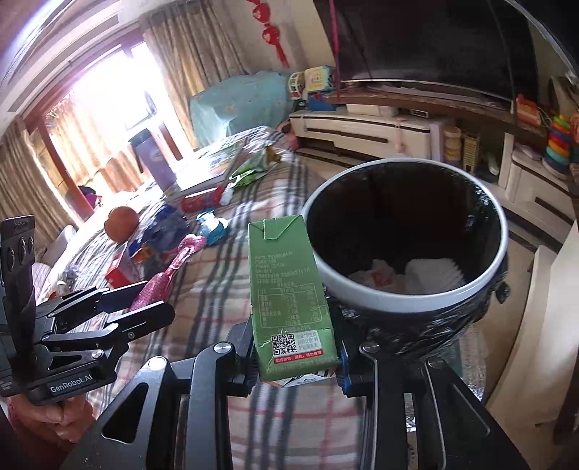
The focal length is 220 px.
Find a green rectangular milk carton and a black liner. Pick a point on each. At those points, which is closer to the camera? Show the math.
Green rectangular milk carton: at (290, 289), depth ≈ 9.9 cm
Black liner: at (416, 330), depth ≈ 13.4 cm
Compare the depths: 9.9 < 13.4
Answer: green rectangular milk carton
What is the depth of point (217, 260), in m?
0.248
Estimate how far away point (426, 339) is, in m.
0.141
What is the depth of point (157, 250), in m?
0.232
